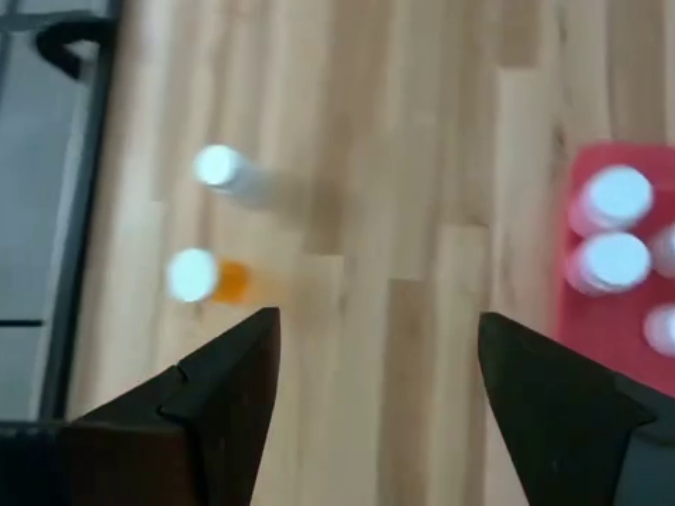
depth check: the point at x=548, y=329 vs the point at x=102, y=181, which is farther point at x=102, y=181
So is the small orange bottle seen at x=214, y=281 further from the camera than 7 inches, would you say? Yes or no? Yes
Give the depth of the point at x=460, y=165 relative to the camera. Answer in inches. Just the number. 15.9
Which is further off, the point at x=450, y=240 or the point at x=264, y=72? point at x=264, y=72
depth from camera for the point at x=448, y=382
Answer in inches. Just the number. 14.8
